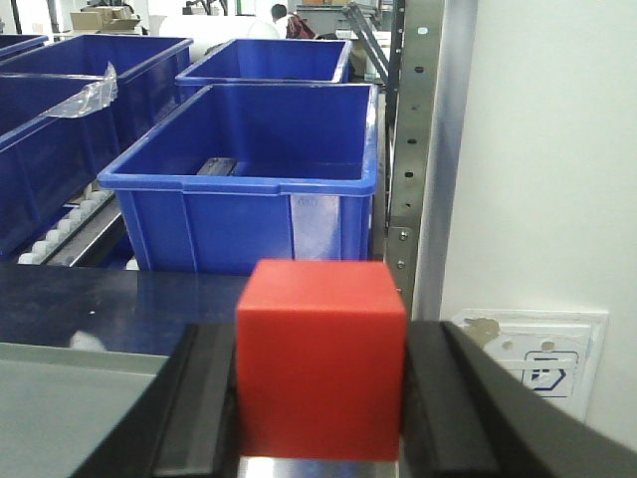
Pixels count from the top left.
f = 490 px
Relative to the camera, is the deep blue bin at pixel <300, 62> closer or farther than the red block at pixel <321, 326>? -> farther
Considering only width, is the red block at pixel <321, 326> too wide to pass between fingers opened to 65 mm? True or false? -> False
which way does the red block at pixel <321, 326> move in the image to get to the deep blue bin at pixel <300, 62>, up or down? -> up
